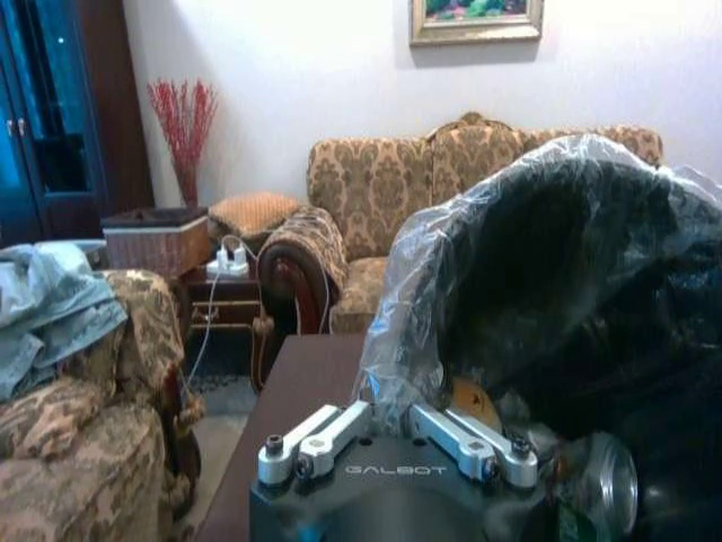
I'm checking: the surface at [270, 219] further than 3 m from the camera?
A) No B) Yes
A)
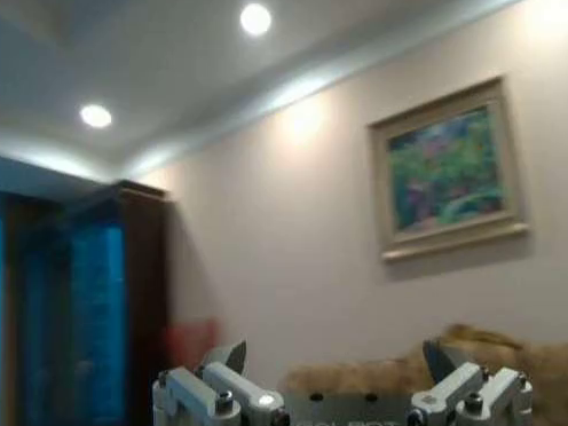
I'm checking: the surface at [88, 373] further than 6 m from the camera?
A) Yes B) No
B)
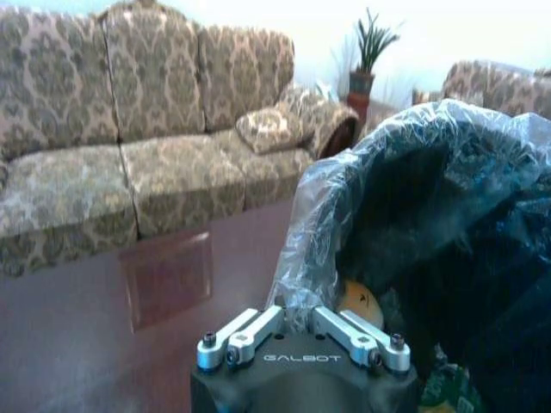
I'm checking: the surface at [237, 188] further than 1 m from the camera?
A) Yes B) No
A)
